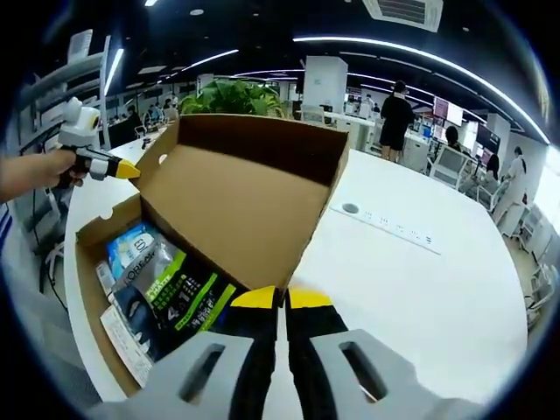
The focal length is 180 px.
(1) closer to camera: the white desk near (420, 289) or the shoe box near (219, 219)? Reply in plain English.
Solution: The shoe box.
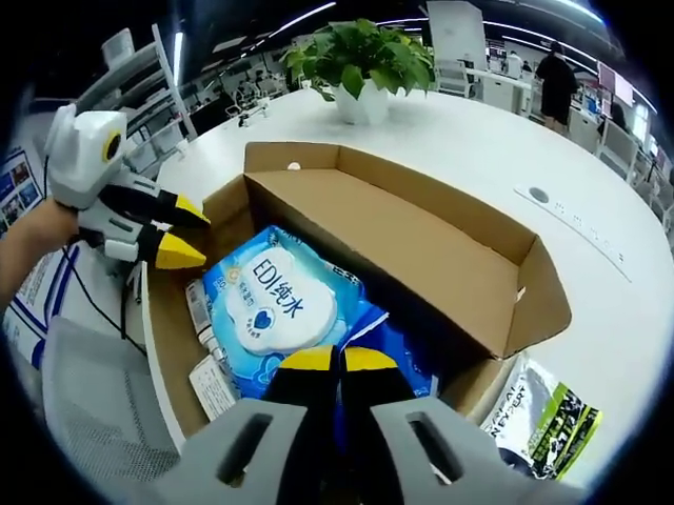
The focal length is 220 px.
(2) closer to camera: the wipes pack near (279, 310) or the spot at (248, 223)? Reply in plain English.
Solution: The wipes pack near (279, 310).
